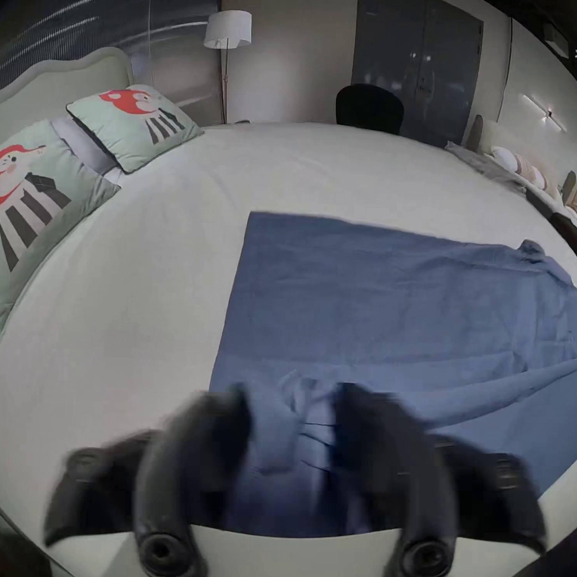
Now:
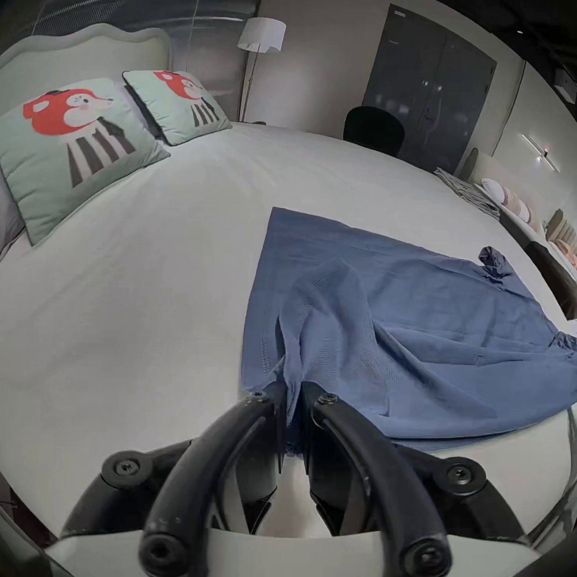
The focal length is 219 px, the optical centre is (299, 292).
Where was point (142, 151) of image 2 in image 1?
[80, 198]
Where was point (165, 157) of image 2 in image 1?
[114, 194]
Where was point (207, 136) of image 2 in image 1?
[171, 152]
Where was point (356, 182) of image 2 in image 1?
[355, 180]
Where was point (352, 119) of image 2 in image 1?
[343, 101]
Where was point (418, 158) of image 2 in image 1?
[421, 133]
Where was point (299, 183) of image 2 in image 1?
[269, 201]
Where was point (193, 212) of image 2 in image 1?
[111, 296]
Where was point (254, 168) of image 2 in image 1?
[209, 189]
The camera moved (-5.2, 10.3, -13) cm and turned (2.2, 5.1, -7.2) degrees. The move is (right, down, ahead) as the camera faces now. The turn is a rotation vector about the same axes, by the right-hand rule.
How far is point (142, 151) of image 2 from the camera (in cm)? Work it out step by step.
Match in image 1: (80, 198)
Lens distortion: too large to triangulate
Depth by eye ≈ 35.6 cm
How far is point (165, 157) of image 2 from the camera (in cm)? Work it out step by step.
Match in image 1: (114, 194)
Lens distortion: too large to triangulate
Depth by eye ≈ 44.0 cm
